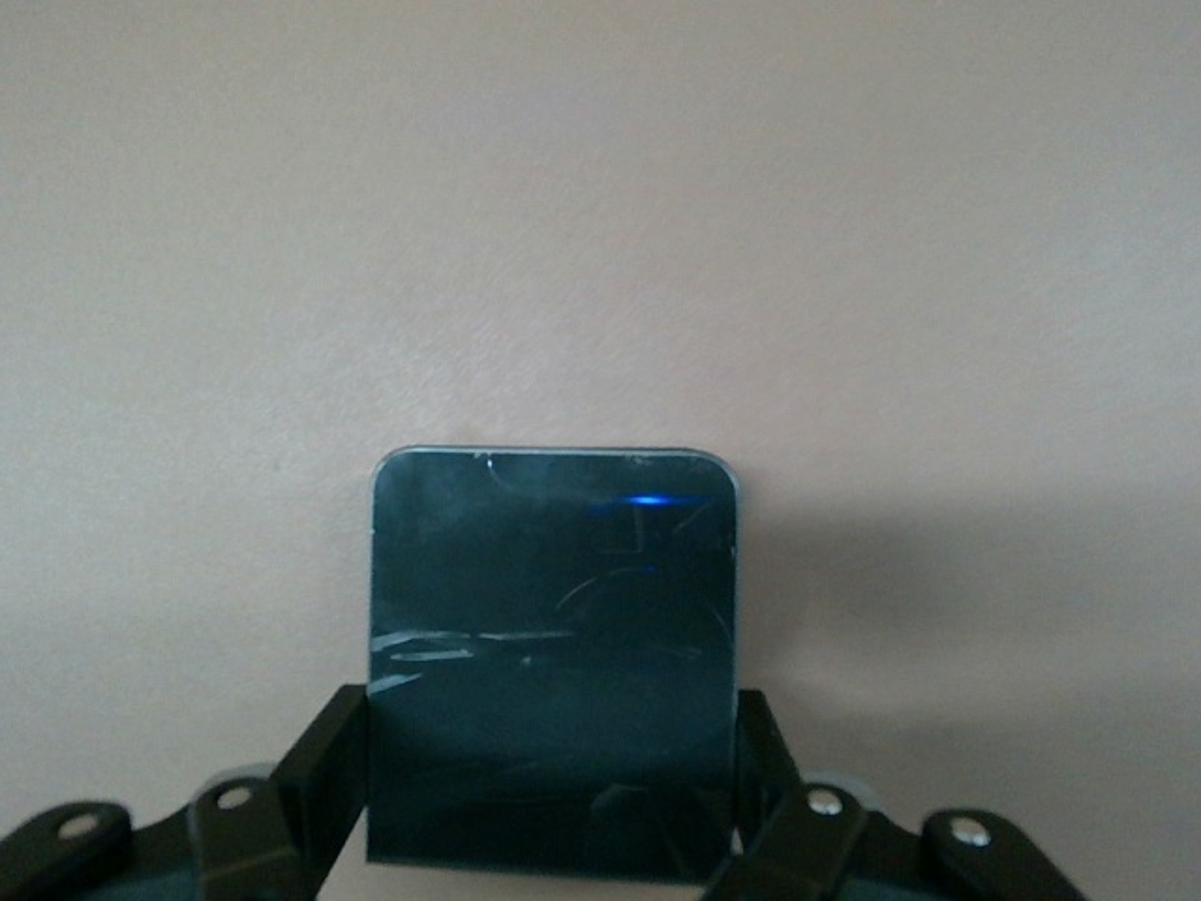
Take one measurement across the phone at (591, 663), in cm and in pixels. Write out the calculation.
True span ≈ 7.3 cm
Edges: (371, 660), (733, 666)
Span in pixels = √((733 − 371)² + (666 − 660)²) = 362 px
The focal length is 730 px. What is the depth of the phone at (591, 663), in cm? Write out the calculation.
Distance from the camera = focal length × true span / span in pixels = 730 × 7.3 / 362 = 14.7 cm
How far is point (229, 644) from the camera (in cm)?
17.7
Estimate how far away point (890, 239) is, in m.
0.167
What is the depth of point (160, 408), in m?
0.182
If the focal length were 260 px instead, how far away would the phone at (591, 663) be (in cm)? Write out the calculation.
Distance from the camera = focal length × true span / span in pixels = 260 × 7.3 / 362 = 5.2 cm
